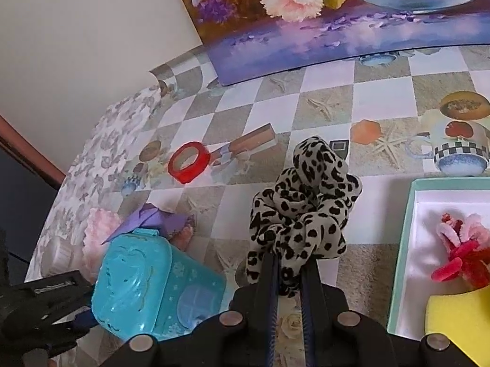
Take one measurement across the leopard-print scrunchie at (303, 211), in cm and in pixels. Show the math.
Actual size ≈ 7.7 cm
Edges: (280, 295), (322, 139)
Apparent size = √((322 - 280)² + (295 - 139)²) = 162 px
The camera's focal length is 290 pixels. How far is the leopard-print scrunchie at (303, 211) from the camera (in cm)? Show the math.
Depth = focal length × actual size / apparent size = 290 × 7.7 / 162 = 13.8 cm
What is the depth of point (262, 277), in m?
0.105
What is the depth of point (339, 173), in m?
0.137
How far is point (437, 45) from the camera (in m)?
0.284
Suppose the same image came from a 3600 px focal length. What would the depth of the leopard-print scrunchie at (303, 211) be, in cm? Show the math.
Depth = focal length × actual size / apparent size = 3600 × 7.7 / 162 = 171.1 cm
